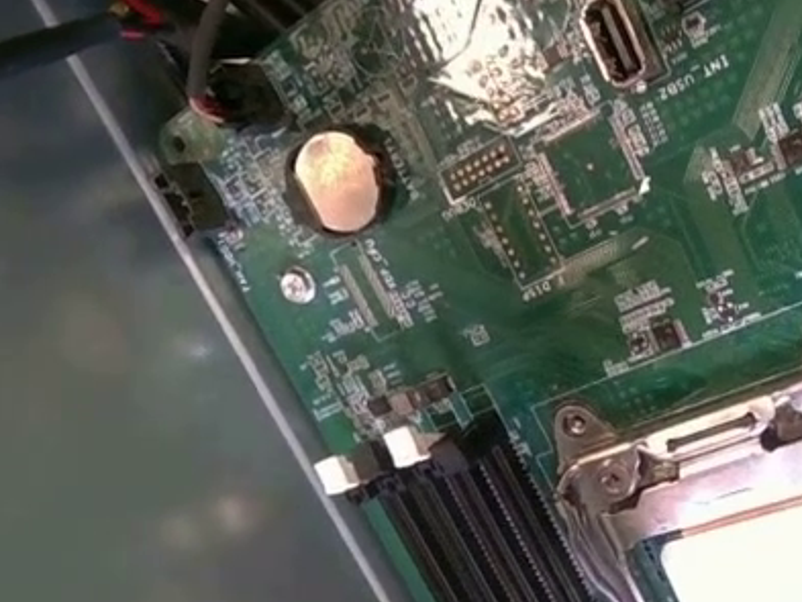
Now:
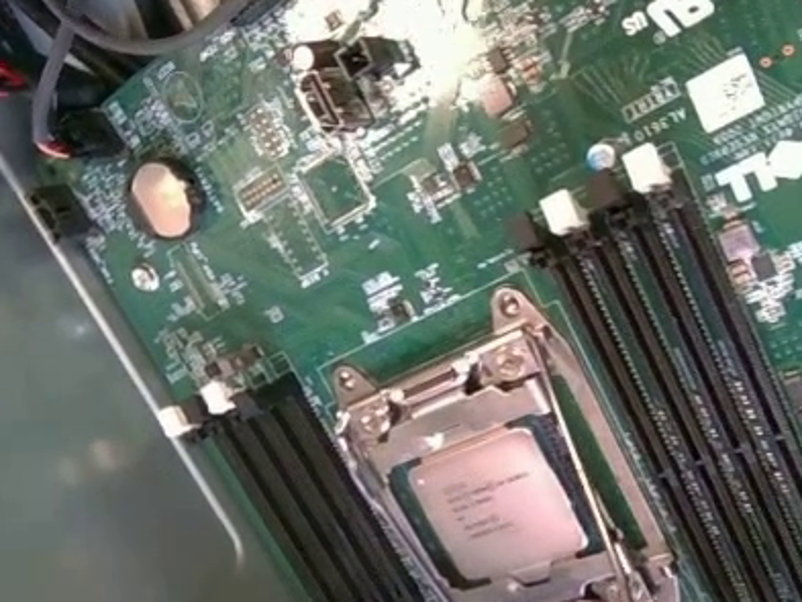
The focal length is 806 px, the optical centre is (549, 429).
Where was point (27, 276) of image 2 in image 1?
[141, 283]
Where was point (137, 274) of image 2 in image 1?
[287, 280]
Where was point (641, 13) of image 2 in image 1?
out of view
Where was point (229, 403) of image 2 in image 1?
[423, 453]
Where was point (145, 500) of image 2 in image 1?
[295, 579]
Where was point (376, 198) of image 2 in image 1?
[651, 181]
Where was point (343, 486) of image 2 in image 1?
[555, 562]
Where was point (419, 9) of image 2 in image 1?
out of view
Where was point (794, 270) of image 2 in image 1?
out of view
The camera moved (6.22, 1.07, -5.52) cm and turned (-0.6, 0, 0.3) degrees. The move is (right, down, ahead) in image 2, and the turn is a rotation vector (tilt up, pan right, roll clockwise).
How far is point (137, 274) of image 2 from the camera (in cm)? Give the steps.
Match in image 1: (287, 280)
Lens distortion: small
Corrected for the turn = (287, 280) rotated by (0.6, 0, -0.3) degrees = (286, 273)
Parallax in x = 286 − 137 = 149 px
Pixels from centre = 286 − 549 = -263 px
Depth = (focal length × move right − pixels from centre × move ahead) / parallax = (806 × 6.22 − (-263) × (-5.52)) / 149 = (5013.32 − 1451.76) / 149 = 3561.56 / 149 = 23.9 cm
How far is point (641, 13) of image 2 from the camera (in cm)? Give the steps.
Match in image 1: out of view, so can't triangulate
Depth by eye ≈ 16.6 cm
